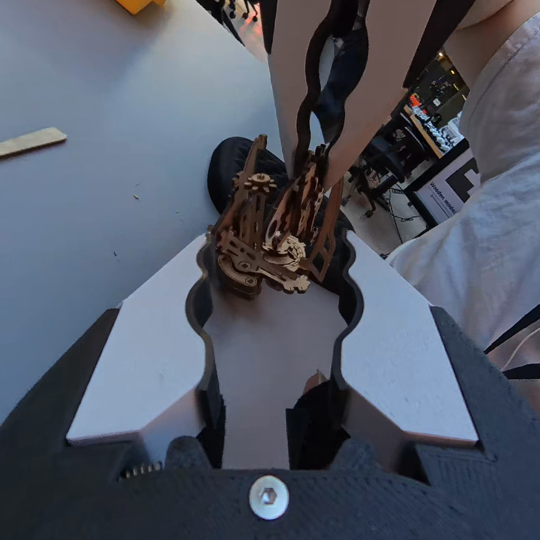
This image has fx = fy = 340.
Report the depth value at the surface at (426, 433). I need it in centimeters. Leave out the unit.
6.2
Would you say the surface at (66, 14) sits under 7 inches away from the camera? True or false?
false
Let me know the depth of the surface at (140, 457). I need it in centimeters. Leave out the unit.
6.6
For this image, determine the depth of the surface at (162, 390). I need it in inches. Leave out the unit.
2.8
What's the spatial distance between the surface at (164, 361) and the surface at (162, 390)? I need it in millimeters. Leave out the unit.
8
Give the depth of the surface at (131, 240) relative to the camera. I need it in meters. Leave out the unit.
0.185
